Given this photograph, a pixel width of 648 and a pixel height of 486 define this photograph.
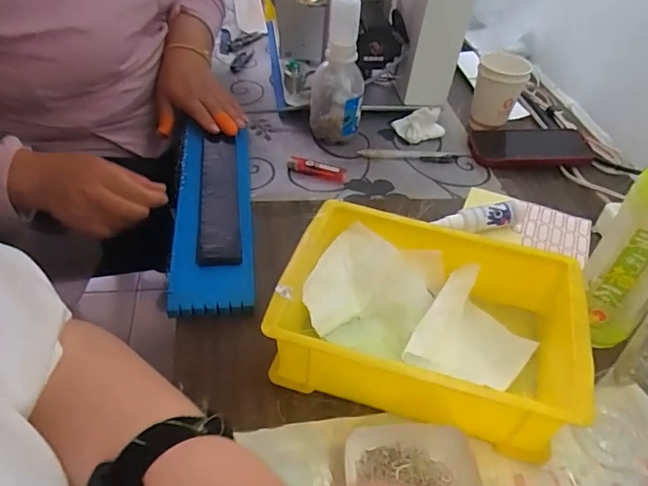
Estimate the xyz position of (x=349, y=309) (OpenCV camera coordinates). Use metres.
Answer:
(0.024, 0.062, 0.457)

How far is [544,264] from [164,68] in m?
0.570

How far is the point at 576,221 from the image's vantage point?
60.7cm

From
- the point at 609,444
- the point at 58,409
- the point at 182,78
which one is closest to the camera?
the point at 58,409

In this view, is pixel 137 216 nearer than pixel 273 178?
Yes

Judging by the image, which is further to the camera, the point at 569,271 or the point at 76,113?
the point at 76,113

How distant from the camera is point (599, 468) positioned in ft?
1.248

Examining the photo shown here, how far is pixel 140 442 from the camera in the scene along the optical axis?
24.9 centimetres

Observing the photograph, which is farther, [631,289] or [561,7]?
[561,7]

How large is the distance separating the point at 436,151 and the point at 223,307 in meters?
0.398

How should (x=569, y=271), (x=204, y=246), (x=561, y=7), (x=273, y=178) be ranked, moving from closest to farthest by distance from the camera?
(x=569, y=271)
(x=204, y=246)
(x=273, y=178)
(x=561, y=7)

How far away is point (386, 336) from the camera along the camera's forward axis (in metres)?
0.442

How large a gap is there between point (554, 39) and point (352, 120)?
1.787 feet

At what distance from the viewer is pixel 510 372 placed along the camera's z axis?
0.432m

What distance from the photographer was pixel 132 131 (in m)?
0.733

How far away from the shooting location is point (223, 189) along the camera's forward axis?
0.571m

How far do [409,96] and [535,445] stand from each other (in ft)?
1.704

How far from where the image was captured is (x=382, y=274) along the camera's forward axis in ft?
1.555

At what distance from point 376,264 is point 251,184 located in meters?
0.219

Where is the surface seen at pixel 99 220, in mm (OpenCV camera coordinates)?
(-224, -21, 510)

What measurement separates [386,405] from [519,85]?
514 mm

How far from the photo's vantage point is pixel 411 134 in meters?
0.720

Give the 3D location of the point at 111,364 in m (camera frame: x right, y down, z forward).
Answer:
(-0.134, 0.078, 0.317)
